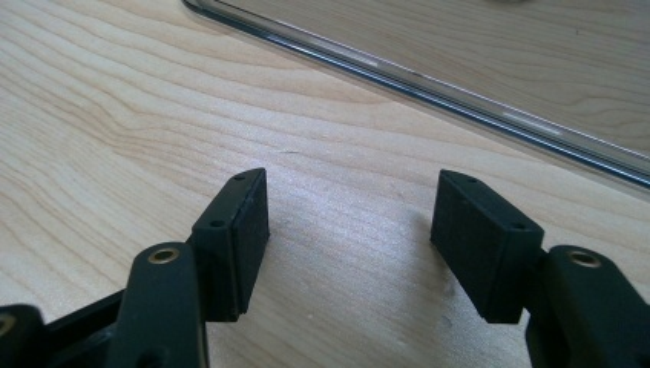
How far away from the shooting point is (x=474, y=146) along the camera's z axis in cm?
12.4

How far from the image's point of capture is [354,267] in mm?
102

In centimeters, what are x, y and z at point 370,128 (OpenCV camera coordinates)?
(1.8, -2.1, 12.8)

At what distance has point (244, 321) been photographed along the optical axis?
0.308 ft

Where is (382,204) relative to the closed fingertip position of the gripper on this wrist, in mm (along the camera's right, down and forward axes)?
(11, 1, 0)

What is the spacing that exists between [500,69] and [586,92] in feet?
0.115

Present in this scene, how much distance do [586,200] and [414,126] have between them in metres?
0.063

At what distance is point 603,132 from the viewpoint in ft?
0.417

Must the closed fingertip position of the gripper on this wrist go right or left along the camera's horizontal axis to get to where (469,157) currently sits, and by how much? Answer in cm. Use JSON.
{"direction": "right", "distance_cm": 4.4}

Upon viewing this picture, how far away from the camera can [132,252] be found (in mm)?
104

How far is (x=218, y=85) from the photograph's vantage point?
0.139 metres

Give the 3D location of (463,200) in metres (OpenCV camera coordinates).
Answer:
(0.033, 0.004, 0.079)

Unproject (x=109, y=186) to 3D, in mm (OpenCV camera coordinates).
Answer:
(-75, 1, 115)

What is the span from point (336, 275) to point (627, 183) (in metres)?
0.108

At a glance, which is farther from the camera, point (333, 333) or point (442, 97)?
point (442, 97)

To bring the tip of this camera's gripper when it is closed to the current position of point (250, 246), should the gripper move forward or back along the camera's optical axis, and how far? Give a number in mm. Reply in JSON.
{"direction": "back", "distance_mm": 37}

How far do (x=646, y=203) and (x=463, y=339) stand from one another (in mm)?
82

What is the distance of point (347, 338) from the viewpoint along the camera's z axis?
3.62 inches

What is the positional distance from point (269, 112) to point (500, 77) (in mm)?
99

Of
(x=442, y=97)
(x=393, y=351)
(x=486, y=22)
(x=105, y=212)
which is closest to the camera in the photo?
(x=393, y=351)

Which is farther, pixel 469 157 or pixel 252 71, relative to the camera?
pixel 252 71

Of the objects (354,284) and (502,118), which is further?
(502,118)

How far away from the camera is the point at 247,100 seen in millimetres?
135

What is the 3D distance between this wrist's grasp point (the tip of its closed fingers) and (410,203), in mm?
20

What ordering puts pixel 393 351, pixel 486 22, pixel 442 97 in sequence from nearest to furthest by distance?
1. pixel 393 351
2. pixel 442 97
3. pixel 486 22

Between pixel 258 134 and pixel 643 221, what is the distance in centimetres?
13.5

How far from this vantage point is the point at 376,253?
0.104 metres
